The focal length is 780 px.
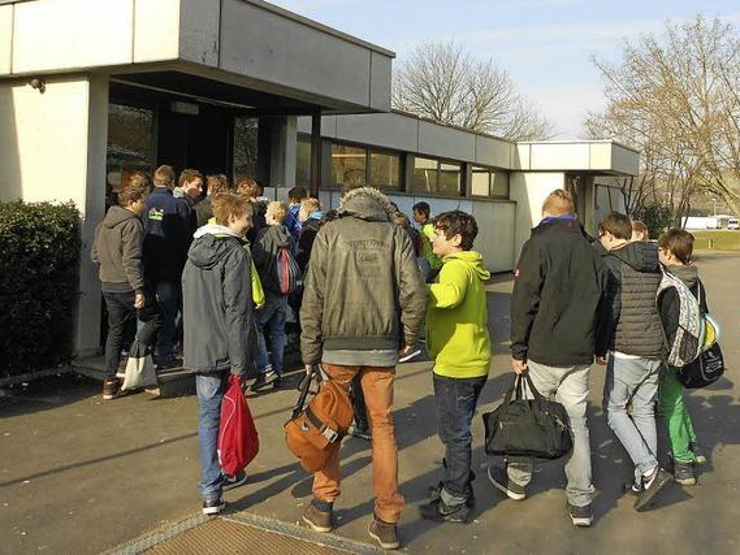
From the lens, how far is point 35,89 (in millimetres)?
7868

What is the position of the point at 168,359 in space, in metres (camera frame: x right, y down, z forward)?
(-1.92, 0.78, 7.47)

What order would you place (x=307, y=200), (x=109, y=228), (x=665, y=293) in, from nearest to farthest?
(x=665, y=293)
(x=109, y=228)
(x=307, y=200)

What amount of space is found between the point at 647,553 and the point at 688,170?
127ft

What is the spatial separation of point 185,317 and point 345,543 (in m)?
1.56

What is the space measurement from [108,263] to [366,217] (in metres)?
3.39

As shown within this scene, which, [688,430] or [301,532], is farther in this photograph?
[688,430]

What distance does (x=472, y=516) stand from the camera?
15.1 ft

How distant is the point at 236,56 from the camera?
7.46 m

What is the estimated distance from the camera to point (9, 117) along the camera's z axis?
8066mm

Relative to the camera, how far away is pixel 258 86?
8.21m

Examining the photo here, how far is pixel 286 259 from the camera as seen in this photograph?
715cm

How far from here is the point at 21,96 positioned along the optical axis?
8.00 meters

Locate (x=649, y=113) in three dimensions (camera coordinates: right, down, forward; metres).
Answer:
(13.75, -8.06, 38.20)

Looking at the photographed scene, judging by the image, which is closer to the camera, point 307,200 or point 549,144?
point 307,200

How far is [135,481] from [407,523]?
1.79 metres

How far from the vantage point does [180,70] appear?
742 centimetres

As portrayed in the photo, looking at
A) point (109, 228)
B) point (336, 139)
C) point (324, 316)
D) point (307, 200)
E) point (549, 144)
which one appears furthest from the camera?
point (549, 144)

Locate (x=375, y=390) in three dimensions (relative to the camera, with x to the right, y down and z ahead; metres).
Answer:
(0.03, 0.61, 4.21)

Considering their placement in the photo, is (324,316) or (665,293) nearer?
(324,316)

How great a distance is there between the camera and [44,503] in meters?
4.61

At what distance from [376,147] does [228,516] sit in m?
11.5

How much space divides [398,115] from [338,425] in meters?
12.3
